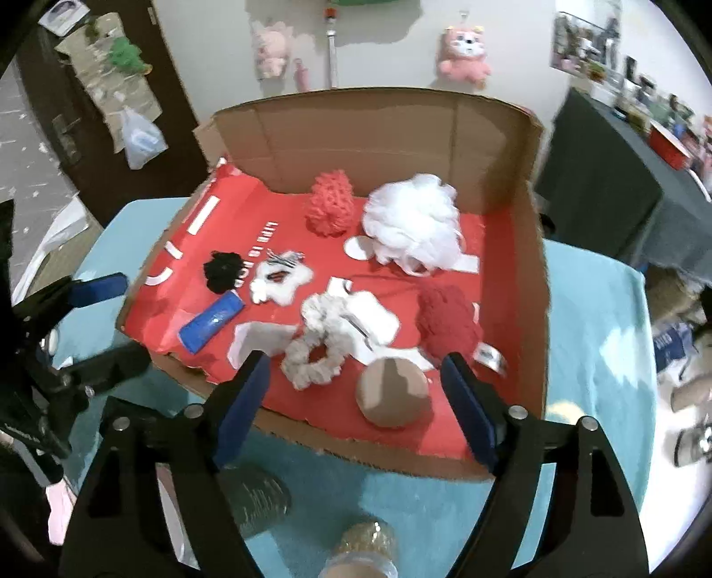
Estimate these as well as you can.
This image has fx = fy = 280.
Operator: If someone at the camera is told to take the rightmost of the two, which do they pick, the blue roll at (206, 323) or the red knit toy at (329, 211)?
Options: the blue roll | the red knit toy
Robot: the red knit toy
Operator: Shifting my gaze from the blue roll to the red knit toy in this shot, do my eyes move right or left?
Options: right | left
Robot: right
